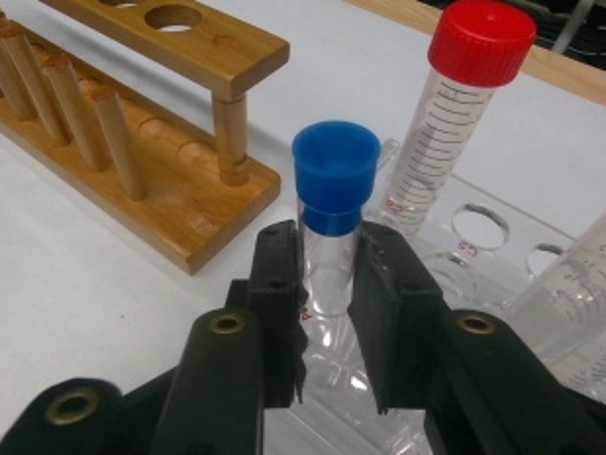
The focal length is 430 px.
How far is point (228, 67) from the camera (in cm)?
15.0
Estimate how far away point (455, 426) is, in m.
0.067
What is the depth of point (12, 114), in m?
0.234
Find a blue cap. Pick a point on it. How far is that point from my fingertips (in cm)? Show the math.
Where the fingertips would meet: pixel (317, 259), depth ≈ 11.2 cm
Blue cap: pixel (334, 144), depth ≈ 6.8 cm
Ahead = object depth − fingertip depth = 6.8 − 11.2 = -4.4 cm
Right of the fingertips ≈ -0.1 cm
Down from the fingertips ≈ -2.1 cm
Distance = √(ahead² + right² + down²) = √((-4.4)² + (-0.1)² + (-2.1)²) = 4.9 cm
